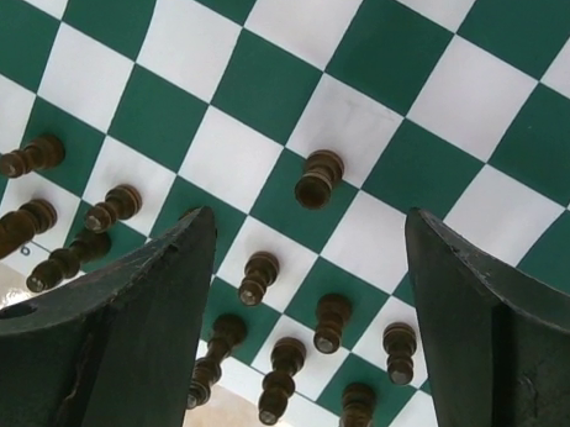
What's the horizontal offset of the board at (209, 19) from the tool tip in this view? Answer in a sentence.
Answer: My estimate is 4.2 centimetres left.
Sideways distance, fingertips to the small dark pawn at (45, 152)? Tell me briefly.
Answer: Roughly 12.1 centimetres left.
Forward distance along the approach axis, fingertips to the board at (209, 19)? Tell me briefly.
Answer: 8.7 centimetres forward.
